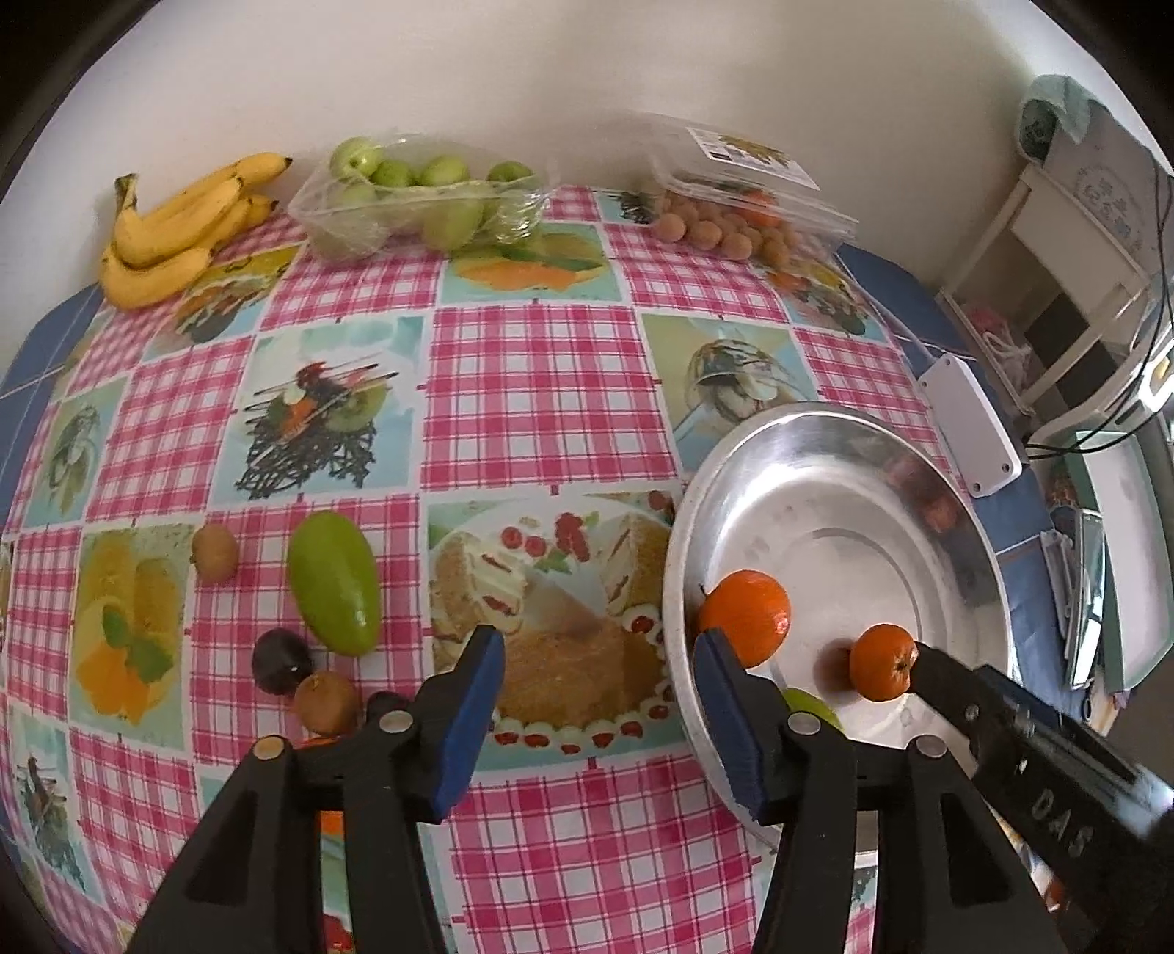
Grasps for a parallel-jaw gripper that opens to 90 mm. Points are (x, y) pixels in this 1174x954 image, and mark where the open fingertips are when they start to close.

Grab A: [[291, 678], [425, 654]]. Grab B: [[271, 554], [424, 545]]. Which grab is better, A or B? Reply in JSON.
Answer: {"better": "B", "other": "slips"}

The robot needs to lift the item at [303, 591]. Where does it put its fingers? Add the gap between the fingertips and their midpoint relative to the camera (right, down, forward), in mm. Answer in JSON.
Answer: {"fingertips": [[283, 605], [410, 579]], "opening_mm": 58, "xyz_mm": [-99, 30, 157]}

